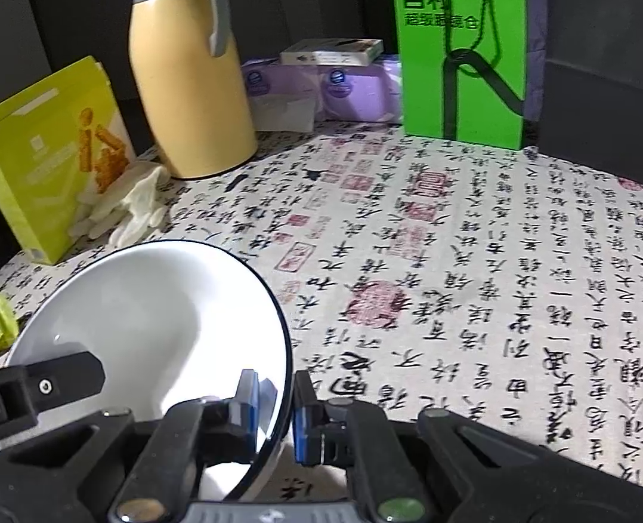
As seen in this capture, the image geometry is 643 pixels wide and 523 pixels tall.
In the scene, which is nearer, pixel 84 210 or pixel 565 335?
pixel 565 335

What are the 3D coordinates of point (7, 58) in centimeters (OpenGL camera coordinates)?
(-180.8, 123.7, -193.1)

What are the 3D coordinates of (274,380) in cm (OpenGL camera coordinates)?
(-1.3, -3.3, -11.9)

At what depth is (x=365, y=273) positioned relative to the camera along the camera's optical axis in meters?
0.402

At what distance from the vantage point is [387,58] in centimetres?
61.8

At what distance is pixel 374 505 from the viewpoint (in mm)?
58

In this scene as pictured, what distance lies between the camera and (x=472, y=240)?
0.424m

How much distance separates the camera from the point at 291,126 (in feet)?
2.157

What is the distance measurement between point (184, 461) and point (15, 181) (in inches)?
18.61

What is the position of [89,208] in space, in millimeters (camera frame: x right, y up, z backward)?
(-295, 70, -510)

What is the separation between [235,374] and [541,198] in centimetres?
44.1

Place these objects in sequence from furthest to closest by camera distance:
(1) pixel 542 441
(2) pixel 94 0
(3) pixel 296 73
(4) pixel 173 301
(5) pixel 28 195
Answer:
(2) pixel 94 0 > (3) pixel 296 73 > (5) pixel 28 195 > (1) pixel 542 441 > (4) pixel 173 301

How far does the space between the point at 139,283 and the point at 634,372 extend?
35.0 centimetres

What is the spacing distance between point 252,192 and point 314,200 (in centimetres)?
8.2

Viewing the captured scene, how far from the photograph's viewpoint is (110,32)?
245.2 cm

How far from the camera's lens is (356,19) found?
312.2 centimetres

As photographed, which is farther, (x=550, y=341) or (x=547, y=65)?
(x=547, y=65)

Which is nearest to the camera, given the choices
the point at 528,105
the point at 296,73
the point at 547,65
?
the point at 547,65

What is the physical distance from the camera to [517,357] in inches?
12.22

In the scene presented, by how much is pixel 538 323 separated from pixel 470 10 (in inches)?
15.64

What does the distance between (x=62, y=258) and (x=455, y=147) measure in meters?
0.535

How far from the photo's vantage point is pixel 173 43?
473mm
